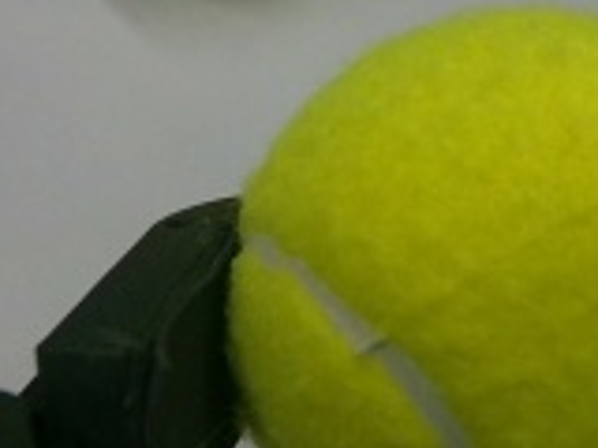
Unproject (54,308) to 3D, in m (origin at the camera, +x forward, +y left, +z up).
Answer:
(0.222, 0.061, -0.021)

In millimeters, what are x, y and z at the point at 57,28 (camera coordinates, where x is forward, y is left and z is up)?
(283, 77, 65)

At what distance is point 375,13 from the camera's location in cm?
29.1

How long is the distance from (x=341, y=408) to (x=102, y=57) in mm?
223

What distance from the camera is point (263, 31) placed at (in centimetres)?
28.4

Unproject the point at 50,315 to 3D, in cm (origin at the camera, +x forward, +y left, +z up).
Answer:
(22.1, 6.1, -2.3)

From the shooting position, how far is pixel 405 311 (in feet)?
0.228

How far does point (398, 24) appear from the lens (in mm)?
288

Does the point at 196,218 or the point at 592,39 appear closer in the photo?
the point at 592,39

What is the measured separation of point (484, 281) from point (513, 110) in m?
0.016

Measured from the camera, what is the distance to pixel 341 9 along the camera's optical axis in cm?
29.2

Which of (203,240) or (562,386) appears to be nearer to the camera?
(562,386)

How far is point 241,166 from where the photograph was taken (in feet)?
0.818

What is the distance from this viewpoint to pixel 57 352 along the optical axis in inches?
2.80

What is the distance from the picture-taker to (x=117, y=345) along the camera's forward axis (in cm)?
7.0

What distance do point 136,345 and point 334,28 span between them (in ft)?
0.757

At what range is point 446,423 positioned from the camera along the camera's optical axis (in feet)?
0.225

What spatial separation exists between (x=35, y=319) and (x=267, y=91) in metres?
0.099

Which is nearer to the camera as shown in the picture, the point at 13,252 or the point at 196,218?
the point at 196,218

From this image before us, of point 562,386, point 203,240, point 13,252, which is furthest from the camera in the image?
point 13,252

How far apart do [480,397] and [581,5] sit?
0.265m

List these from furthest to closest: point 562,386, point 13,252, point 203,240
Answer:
point 13,252 → point 203,240 → point 562,386
